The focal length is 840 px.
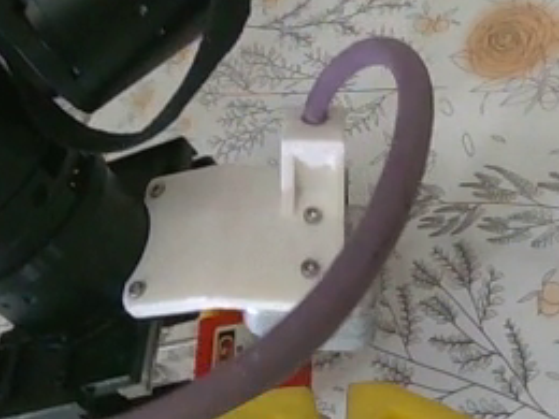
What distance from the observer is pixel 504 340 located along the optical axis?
32.3cm

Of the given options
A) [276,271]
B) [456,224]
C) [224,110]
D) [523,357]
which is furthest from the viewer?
[224,110]

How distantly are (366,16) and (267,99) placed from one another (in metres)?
0.069

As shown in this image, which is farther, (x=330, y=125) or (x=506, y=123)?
(x=506, y=123)

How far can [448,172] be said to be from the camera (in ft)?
1.209

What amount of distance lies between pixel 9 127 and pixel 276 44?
0.802ft

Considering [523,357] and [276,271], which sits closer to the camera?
[276,271]

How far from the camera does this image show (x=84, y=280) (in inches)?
10.35

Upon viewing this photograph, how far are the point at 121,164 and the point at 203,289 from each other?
7.1 cm

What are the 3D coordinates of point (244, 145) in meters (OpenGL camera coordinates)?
(-0.018, 0.034, -0.434)

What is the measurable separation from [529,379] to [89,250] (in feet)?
0.543

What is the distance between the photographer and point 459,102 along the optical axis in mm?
382

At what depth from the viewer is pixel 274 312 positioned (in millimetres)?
257

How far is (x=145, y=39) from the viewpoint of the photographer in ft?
0.728

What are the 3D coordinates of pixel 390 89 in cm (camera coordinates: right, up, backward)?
(5.4, 5.9, -40.5)

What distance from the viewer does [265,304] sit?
0.830 ft

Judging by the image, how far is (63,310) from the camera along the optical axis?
26.8 centimetres

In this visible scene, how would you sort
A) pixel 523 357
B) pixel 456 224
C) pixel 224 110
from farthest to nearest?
pixel 224 110 > pixel 456 224 > pixel 523 357

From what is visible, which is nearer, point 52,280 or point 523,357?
point 52,280

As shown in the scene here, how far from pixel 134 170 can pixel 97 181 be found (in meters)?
0.043

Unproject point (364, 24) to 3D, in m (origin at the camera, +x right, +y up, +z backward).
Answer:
(0.045, 0.097, -0.433)

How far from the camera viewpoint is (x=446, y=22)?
0.408 metres

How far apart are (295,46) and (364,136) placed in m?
0.079
